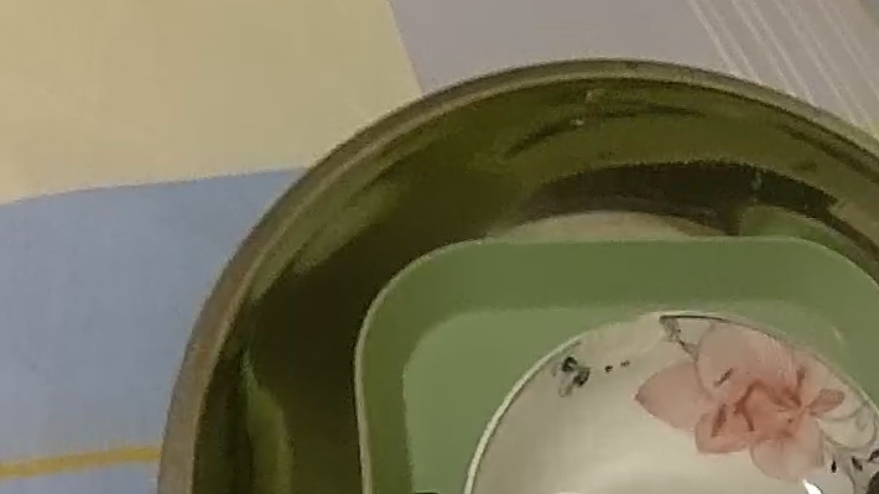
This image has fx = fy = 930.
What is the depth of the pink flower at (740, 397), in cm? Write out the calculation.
True span ≈ 2.8 cm
Opposite edges: (721, 452), (764, 333)
Span in the image = √((764 - 721)² + (452 - 333)²) = 127 px
Distance = focal length × true span / span in the image = 930 × 2.8 / 127 = 20.5 cm
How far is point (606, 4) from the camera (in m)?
0.285
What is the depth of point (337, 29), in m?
0.258
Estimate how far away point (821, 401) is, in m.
0.198
